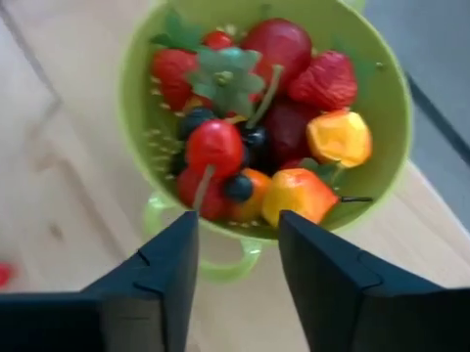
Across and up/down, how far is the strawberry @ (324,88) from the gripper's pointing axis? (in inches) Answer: You'd move 1.8 in right and 1.6 in up.
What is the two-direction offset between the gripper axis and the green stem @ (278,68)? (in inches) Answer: It's 0.9 in right and 1.9 in up in the gripper's frame.
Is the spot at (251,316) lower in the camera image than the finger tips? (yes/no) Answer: Yes.
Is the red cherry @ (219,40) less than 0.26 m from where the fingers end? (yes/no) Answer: yes
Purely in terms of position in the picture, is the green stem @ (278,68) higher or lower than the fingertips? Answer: The green stem @ (278,68) is higher in the picture.
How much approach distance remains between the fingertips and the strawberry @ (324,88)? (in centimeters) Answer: The strawberry @ (324,88) is 7.1 cm ahead.
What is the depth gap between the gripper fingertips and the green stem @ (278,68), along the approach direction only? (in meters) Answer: The green stem @ (278,68): 0.078 m.
